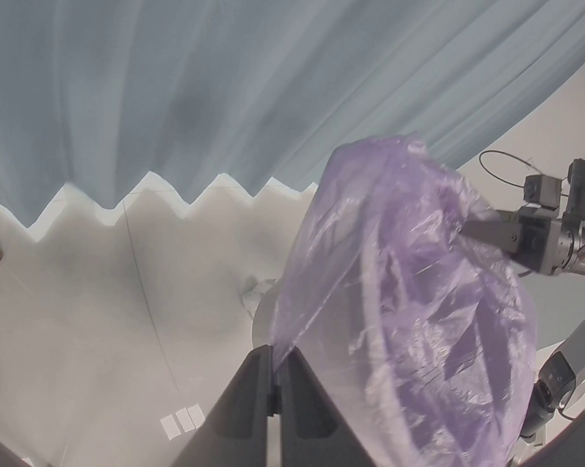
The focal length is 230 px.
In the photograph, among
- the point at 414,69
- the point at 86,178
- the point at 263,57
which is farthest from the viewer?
the point at 414,69

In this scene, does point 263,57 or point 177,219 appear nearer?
point 263,57

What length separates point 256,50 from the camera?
279mm

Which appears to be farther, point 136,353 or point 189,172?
point 189,172

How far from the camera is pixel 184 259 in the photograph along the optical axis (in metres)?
0.51

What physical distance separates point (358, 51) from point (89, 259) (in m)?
0.69

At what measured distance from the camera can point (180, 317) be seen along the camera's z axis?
444mm

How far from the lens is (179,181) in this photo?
0.50 metres

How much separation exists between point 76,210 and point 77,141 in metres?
0.20

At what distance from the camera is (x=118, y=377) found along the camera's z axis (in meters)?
0.31

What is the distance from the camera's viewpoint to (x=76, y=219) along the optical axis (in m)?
0.38

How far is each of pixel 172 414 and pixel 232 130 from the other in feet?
1.81

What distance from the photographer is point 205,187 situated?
1.839ft

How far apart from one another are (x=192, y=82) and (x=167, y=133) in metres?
0.13

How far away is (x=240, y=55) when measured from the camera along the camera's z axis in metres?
0.29

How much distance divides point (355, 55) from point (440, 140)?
0.86 m

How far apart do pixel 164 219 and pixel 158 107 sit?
27.5 centimetres

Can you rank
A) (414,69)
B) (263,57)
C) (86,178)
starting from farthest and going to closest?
(414,69)
(86,178)
(263,57)

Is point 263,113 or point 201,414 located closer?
point 201,414

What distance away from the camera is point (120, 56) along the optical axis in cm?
17.4

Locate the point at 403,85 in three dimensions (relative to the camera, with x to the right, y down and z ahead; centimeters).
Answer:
(29.3, -37.6, 50.4)

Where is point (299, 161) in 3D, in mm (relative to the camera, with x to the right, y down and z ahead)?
(26, -233, 734)

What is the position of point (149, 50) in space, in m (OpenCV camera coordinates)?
(-0.177, -0.235, 0.209)
